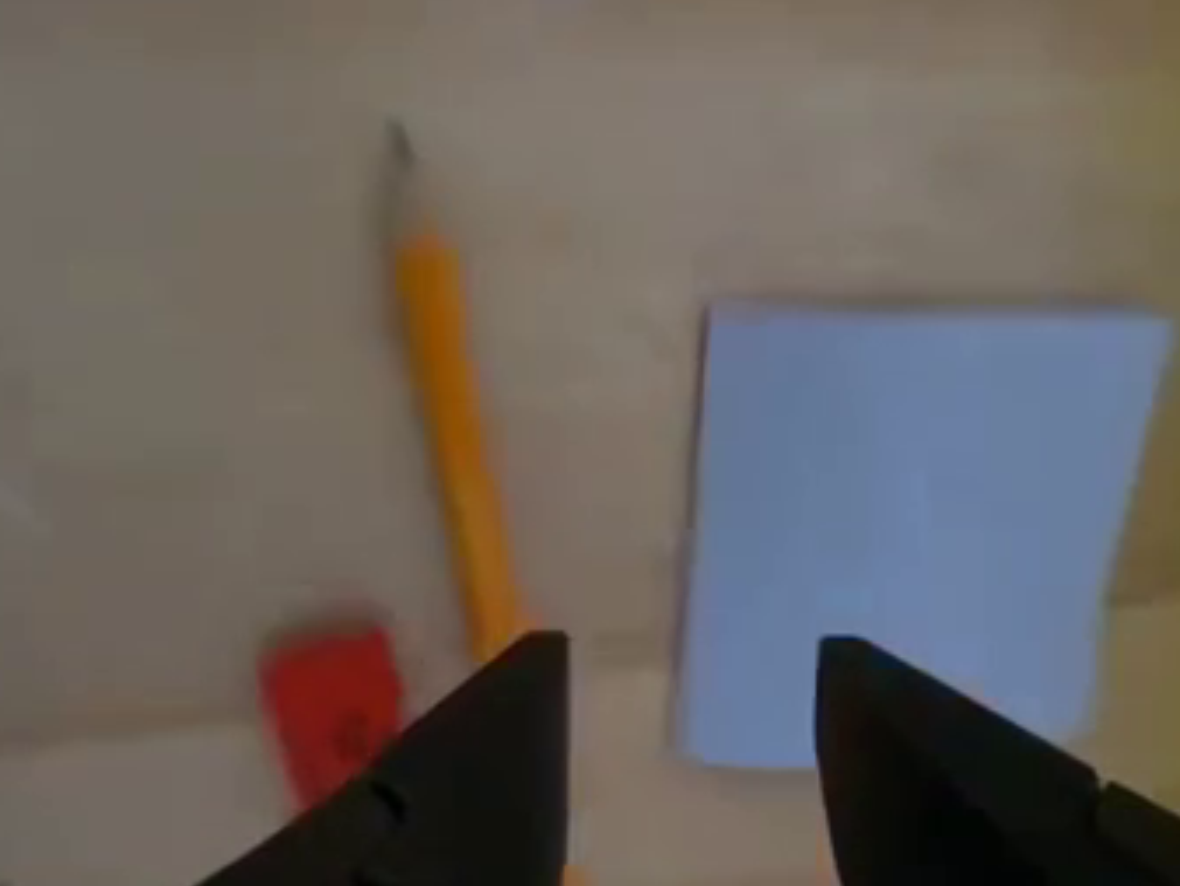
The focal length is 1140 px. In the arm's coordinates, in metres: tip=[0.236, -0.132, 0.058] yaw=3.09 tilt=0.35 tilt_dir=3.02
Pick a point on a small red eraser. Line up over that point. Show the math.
Small red eraser: pixel (330, 716)
Spot straight below the gripper: (519, 476)
Offset right in the image ≈ -0.031 m
Offset up in the image ≈ -0.033 m
Image right, in the arm's axes = (cos(yaw), sin(yaw)) = (cos(3.09), sin(3.09)) = (-0.999, 0.052)
Image up, in the arm's axes = (-sin(yaw), cos(yaw)) = (-0.052, -0.999)
Move = offset right * image right + offset up * image up = -0.031 * (-0.999, 0.052) + (-0.033) * (-0.052, -0.999) = (0.033, 0.031) m
Goal = tip + move = (0.236, -0.132) + (0.033, 0.031) = (0.269, -0.101) m
Length of the move = sqrt(0.033^2 + 0.031^2) = 0.045 m
Already lined up (within 0.02 m)? 0.045 >= 0.02, so no
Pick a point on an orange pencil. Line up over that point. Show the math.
Orange pencil: pixel (470, 506)
Spot straight below the gripper: (519, 476)
Offset right in the image ≈ -0.008 m
Offset up in the image ≈ -0.003 m
Image right, in the arm's axes = (cos(yaw), sin(yaw)) = (cos(3.09), sin(3.09)) = (-0.999, 0.052)
Image up, in the arm's axes = (-sin(yaw), cos(yaw)) = (-0.052, -0.999)
Move = offset right * image right + offset up * image up = -0.008 * (-0.999, 0.052) + (-0.003) * (-0.052, -0.999) = (0.008, 0.003) m
Goal = tip + move = (0.236, -0.132) + (0.008, 0.003) = (0.244, -0.129) m
Length of the move = sqrt(0.008^2 + 0.003^2) = 0.009 m
Already lined up (within 0.02 m)? 0.009 < 0.02, so yes
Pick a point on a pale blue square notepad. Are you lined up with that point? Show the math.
Pale blue square notepad: pixel (915, 516)
Spot straight below the gripper: (519, 476)
Offset right in the image ≈ 0.065 m
Offset up in the image ≈ -0.013 m
Image right, in the arm's axes = (cos(yaw), sin(yaw)) = (cos(3.09), sin(3.09)) = (-0.999, 0.052)
Image up, in the arm's axes = (-sin(yaw), cos(yaw)) = (-0.052, -0.999)
Move = offset right * image right + offset up * image up = 0.065 * (-0.999, 0.052) + (-0.013) * (-0.052, -0.999) = (-0.064, 0.016) m
Goal = tip + move = (0.236, -0.132) + (-0.064, 0.016) = (0.172, -0.116) m
Length of the move = sqrt((-0.064)^2 + 0.016^2) = 0.066 m
Lined up (within 0.02 m)? 0.066 >= 0.02, so no
